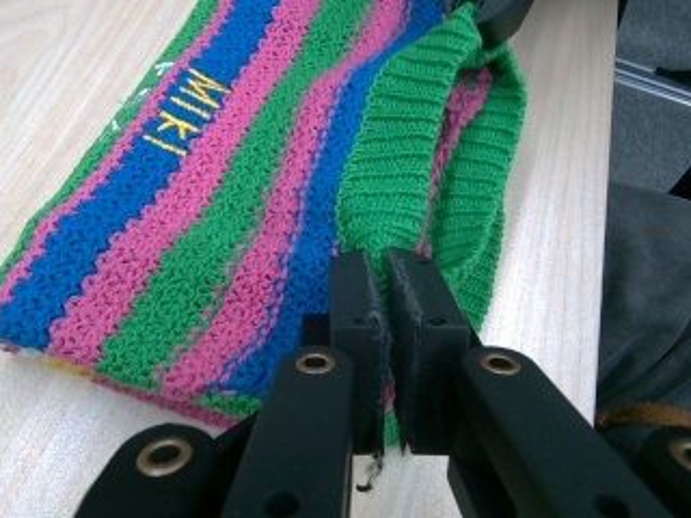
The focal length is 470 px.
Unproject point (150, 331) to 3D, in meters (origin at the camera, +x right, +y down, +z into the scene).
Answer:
(-0.041, 0.015, 0.098)

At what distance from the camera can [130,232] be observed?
0.111 m

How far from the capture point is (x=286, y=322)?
0.342 ft

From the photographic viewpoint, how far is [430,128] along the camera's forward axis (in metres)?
0.121

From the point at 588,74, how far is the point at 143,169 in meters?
0.195

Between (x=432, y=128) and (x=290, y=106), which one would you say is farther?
(x=290, y=106)

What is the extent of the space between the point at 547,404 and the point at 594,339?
0.361 ft

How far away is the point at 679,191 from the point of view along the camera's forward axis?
444 mm

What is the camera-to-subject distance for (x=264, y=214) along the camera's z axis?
0.404ft

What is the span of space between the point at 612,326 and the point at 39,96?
0.981ft

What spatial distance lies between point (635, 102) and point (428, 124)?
119.5 centimetres

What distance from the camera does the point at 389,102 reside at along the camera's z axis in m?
0.133

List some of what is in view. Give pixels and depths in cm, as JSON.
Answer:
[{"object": "striped knitted cloth", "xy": [236, 216], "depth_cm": 12.1}]

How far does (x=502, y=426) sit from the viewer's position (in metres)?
0.058

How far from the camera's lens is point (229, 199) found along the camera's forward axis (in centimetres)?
12.5

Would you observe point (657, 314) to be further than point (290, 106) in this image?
Yes

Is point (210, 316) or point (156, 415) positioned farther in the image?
point (156, 415)

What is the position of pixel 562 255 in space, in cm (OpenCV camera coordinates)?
(7.8, -0.1, 16.9)
